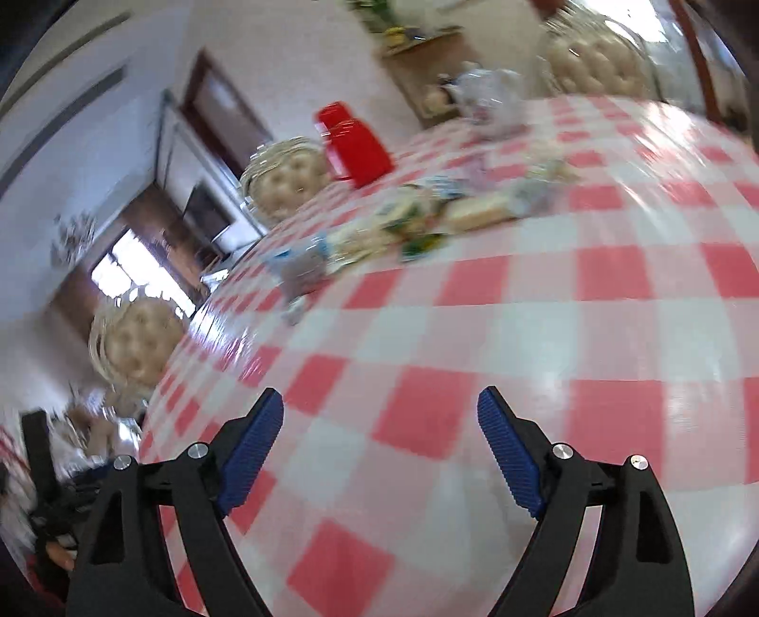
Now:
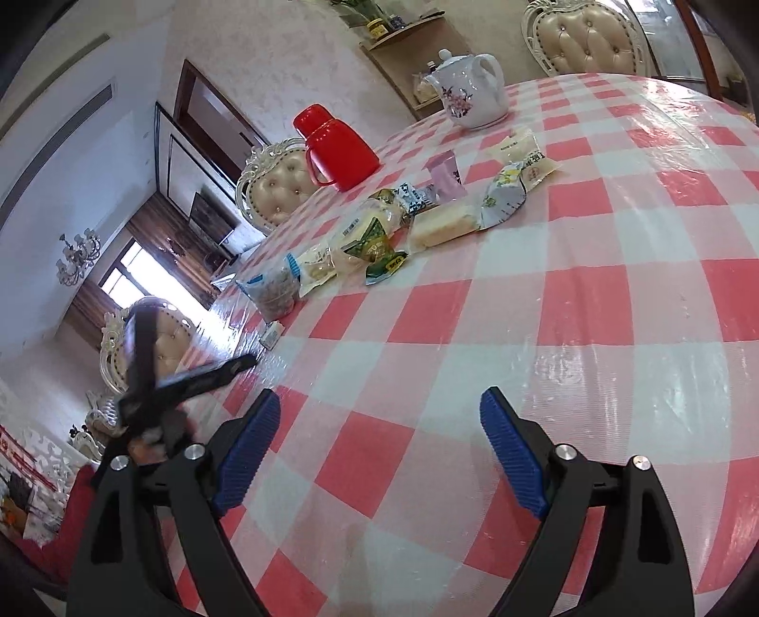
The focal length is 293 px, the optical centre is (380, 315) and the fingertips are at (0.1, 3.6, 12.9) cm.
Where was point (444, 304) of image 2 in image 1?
[485, 275]
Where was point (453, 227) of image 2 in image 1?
[489, 212]
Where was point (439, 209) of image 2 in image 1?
[473, 199]
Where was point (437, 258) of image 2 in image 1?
[473, 239]
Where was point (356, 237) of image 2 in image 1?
[394, 217]
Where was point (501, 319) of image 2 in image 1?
[542, 284]
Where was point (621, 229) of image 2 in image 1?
[635, 220]
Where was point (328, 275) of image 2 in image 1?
[360, 254]
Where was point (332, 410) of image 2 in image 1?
[380, 369]
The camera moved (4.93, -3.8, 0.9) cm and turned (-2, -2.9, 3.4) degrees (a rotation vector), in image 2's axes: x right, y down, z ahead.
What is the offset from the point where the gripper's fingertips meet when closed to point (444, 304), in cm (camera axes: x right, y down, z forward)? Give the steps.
Match in image 1: (485, 275)
Lens distortion: too large to triangulate
Estimated depth ≈ 20.7 cm
Right of the camera = (x - centre x) × depth / focal length = (444 - 380) × 20.7 / 293 = 4.5 cm
Down from the camera = (y - centre y) × depth / focal length = (304 - 315) × 20.7 / 293 = -0.8 cm
Offset = (right, down, depth) - fingertips = (4.5, -0.8, 20.7) - (0.1, 3.6, 12.9) = (4.4, -4.4, 7.8) cm
Between the fingers? no
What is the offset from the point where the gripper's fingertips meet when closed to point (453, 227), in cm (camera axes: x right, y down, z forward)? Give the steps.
Match in image 1: (489, 212)
Lens distortion: too large to triangulate
Estimated depth ≈ 24.2 cm
Right of the camera ≈ 6.3 cm
Down from the camera ≈ -7.7 cm
Offset = (right, down, depth) - fingertips = (6.3, -7.7, 24.2) - (0.1, 3.6, 12.9) = (6.2, -11.3, 11.3) cm
Between the fingers? no
